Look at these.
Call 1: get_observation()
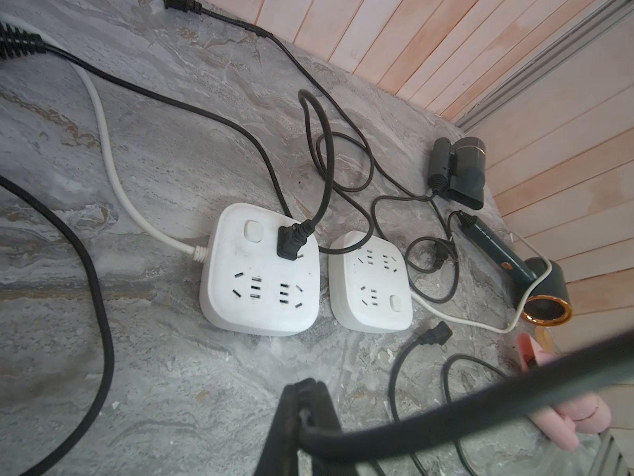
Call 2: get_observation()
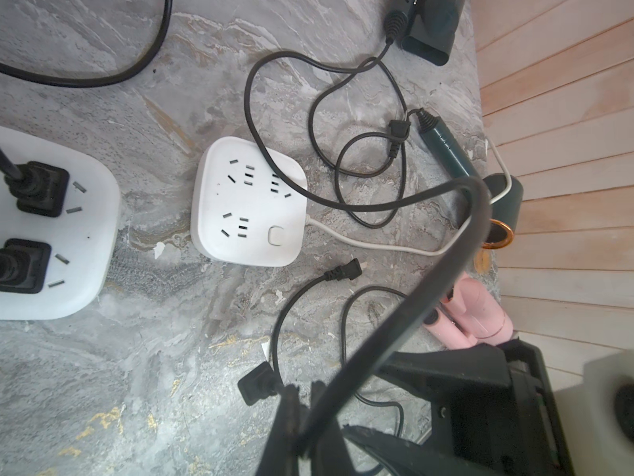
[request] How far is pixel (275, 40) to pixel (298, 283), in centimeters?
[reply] 23.7 centimeters
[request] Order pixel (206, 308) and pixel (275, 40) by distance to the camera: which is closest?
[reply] pixel (206, 308)
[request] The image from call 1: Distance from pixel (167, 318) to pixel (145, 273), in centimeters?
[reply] 3.4 centimeters
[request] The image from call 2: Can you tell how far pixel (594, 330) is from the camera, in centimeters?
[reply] 53.3 centimeters
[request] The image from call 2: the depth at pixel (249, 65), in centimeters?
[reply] 25.7 centimeters
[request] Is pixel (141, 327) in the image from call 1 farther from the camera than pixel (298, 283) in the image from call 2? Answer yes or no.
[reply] no
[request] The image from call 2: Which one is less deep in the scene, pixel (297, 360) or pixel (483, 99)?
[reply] pixel (297, 360)
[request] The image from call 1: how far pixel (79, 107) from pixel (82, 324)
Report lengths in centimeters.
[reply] 15.9 centimeters
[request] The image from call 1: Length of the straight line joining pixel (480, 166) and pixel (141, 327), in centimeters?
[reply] 56.1 centimeters
